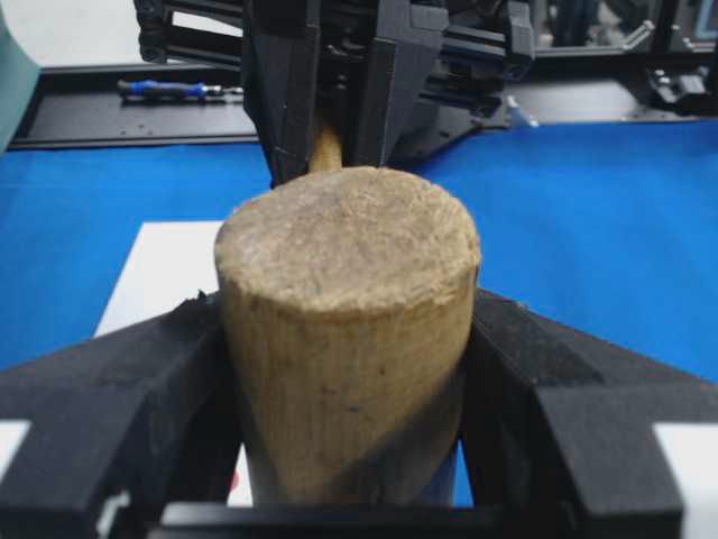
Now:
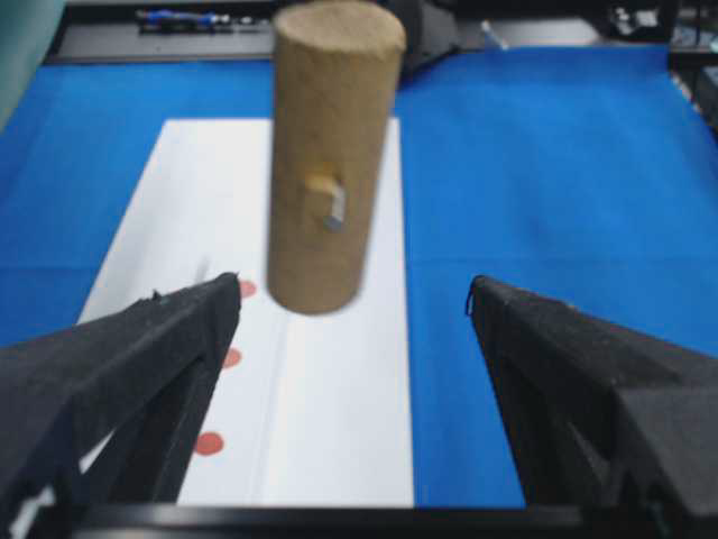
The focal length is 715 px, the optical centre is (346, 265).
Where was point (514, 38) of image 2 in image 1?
[542, 110]
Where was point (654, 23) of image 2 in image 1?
[701, 89]
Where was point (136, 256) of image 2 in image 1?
hidden
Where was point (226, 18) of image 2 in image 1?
[217, 88]
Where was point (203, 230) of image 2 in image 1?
hidden
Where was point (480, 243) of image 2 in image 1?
hidden
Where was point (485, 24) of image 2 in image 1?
[510, 98]
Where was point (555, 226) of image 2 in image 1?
hidden
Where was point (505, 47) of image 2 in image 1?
[534, 124]
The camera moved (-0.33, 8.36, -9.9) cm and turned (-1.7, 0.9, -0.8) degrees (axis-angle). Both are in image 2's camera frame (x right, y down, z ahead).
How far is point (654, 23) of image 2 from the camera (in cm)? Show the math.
Match in image 1: (701, 89)
Lens distortion: small
Corrected for the turn = (701, 89) rotated by (1.7, -0.9, 0.8) degrees = (692, 73)
Disparity in y = 73 - 23 = 50 px
Pixels from centre = 73 - 265 = -192 px
Depth = (focal length × move down - pixels from centre × move ahead) / disparity = (715 × 8.36 - (-192) × (-9.9)) / 50 = (5977.4 - 1900.8) / 50 = 4076.6 / 50 = 81.5 cm
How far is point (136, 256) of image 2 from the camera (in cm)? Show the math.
Match in image 1: hidden, so can't triangulate
Estimated depth ≈ 54.6 cm
